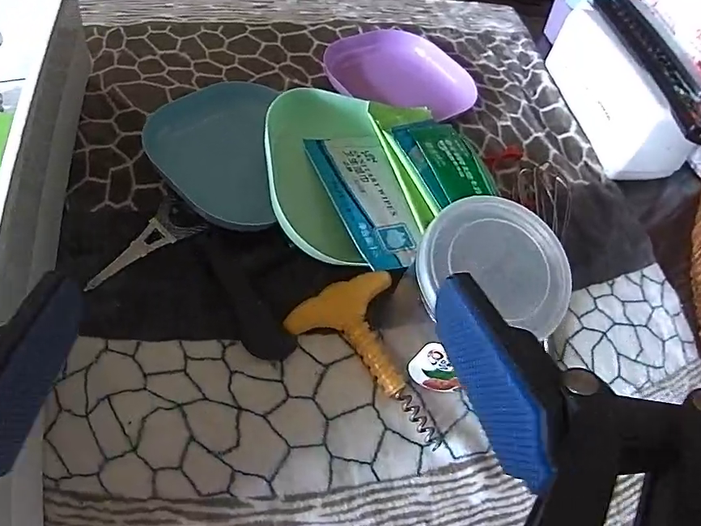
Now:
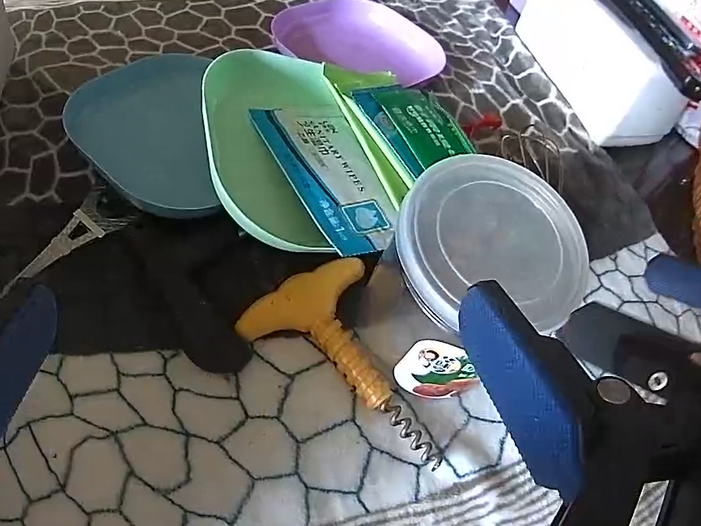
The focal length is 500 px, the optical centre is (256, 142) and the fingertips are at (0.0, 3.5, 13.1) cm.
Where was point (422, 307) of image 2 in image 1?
[432, 316]
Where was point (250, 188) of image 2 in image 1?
[300, 208]
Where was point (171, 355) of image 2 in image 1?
[229, 343]
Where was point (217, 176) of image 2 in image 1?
[275, 196]
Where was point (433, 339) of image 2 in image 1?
[440, 343]
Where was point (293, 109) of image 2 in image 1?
[340, 139]
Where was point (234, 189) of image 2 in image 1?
[287, 208]
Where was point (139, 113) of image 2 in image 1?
[208, 136]
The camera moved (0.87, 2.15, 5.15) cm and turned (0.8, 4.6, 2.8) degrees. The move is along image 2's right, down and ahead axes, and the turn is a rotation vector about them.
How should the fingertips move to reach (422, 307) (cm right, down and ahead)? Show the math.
Same point in image 1: (432, 316)
Lens distortion: too large to triangulate
Estimated depth ~ 16.9 cm
Right of the camera ~ 6.1 cm
Down from the camera ~ 6.0 cm
Offset = (right, down, depth) - fingertips = (6.1, 6.0, 16.9) - (0.0, 3.5, 13.1) = (6.1, 2.5, 3.8) cm
Between the fingers? no
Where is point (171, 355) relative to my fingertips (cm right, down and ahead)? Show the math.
Same point in image 1: (229, 343)
Lens distortion: too large to triangulate
Estimated depth ~ 22.0 cm
Right of the camera ~ -4.1 cm
Down from the camera ~ 10.1 cm
Offset = (right, down, depth) - fingertips = (-4.1, 10.1, 22.0) - (0.0, 3.5, 13.1) = (-4.1, 6.6, 8.9) cm
Between the fingers? no
